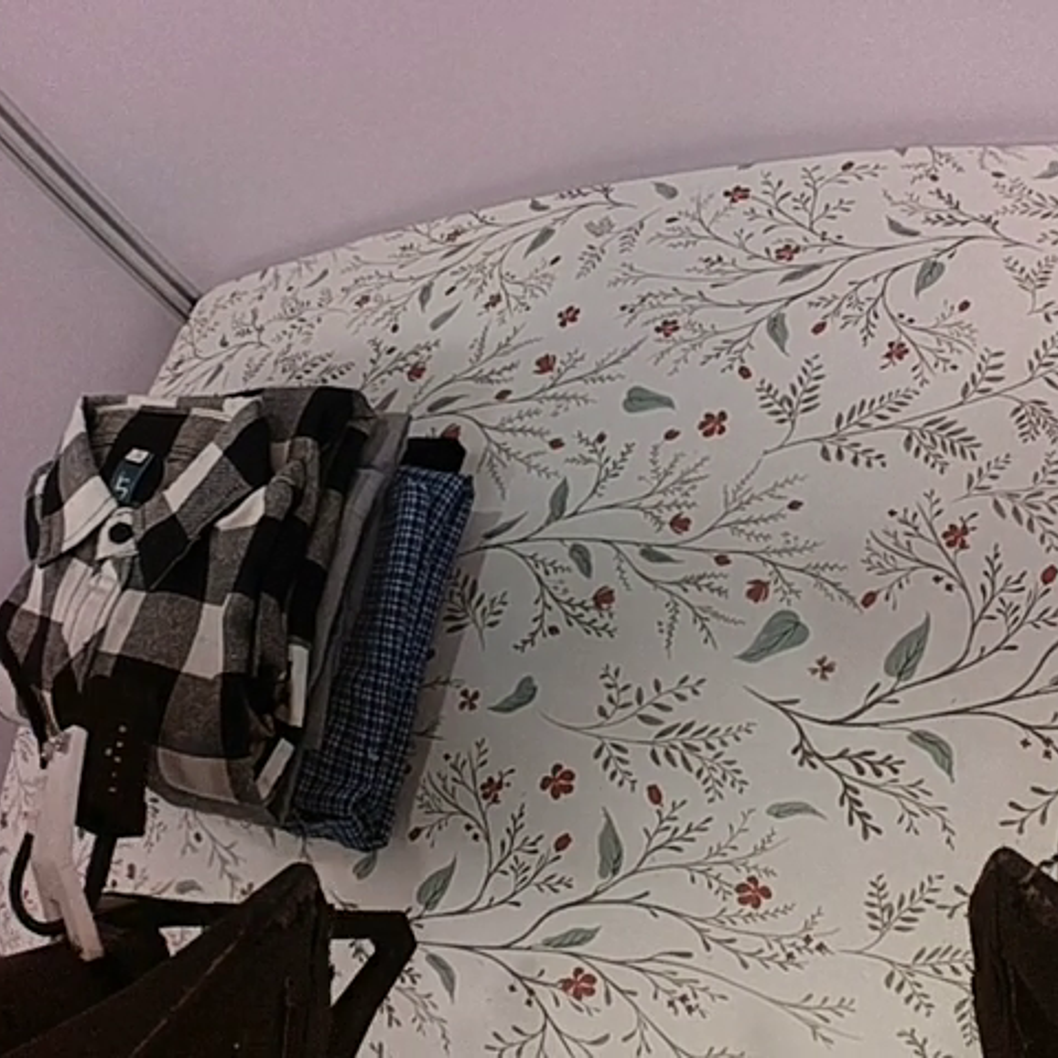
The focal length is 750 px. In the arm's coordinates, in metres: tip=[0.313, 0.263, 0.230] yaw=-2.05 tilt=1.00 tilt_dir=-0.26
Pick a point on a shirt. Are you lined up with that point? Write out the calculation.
Shirt: at (179, 527)
Spot straight below the gripper: (826, 904)
Gap right in the picture ≈ -0.254 m
Gap up in the picture ≈ 0.152 m
Picture right, in the arm's axes = (cos(yaw), sin(yaw)) = (cos(-2.05), sin(-2.05)) = (-0.461, -0.887)
Picture up, in the arm's axes = (-sin(yaw), cos(yaw)) = (0.887, -0.461)
Move = gap right * picture right + gap up * picture up = -0.254 * (-0.461, -0.887) + 0.152 * (0.887, -0.461) = (0.252, 0.155) m
Goal = tip + move = (0.313, 0.263) + (0.252, 0.155) = (0.565, 0.418) m
Distance to move = sqrt(0.252^2 + 0.155^2) = 0.296 m
Lined up (within 0.02 m)? 0.296 >= 0.02, so no
